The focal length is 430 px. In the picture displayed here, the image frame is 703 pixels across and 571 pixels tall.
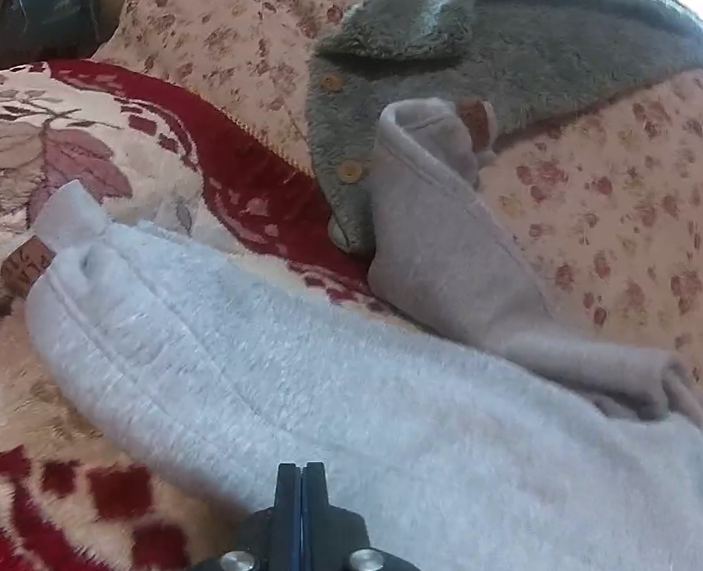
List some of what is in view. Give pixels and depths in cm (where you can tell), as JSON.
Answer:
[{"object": "floral quilt", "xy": [649, 209], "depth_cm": 46.3}, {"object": "grey-green fleece jacket", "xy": [476, 35], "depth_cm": 45.7}, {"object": "blue bag", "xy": [46, 1]}]

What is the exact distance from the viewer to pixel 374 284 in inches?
15.06

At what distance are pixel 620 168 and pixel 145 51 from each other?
2.284ft

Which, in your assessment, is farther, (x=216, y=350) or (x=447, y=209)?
(x=447, y=209)

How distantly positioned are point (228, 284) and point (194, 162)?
0.813 feet

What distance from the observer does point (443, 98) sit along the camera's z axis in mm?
442

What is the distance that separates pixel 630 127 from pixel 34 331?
0.656 metres

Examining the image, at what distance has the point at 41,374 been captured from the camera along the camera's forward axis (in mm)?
191

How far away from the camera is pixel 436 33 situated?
1.407ft

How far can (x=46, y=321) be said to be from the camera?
153mm

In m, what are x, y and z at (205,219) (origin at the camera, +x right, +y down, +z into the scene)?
(-0.137, -0.067, 0.389)

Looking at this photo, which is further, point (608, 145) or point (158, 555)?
point (608, 145)

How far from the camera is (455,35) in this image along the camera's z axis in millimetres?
427

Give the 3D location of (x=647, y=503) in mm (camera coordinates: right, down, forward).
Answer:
(195, 124, 196)

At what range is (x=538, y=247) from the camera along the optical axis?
1.531ft

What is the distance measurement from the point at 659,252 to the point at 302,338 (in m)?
0.513

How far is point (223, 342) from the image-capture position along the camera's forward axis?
0.599 ft

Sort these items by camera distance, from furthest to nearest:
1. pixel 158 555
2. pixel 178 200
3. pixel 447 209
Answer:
pixel 178 200, pixel 447 209, pixel 158 555
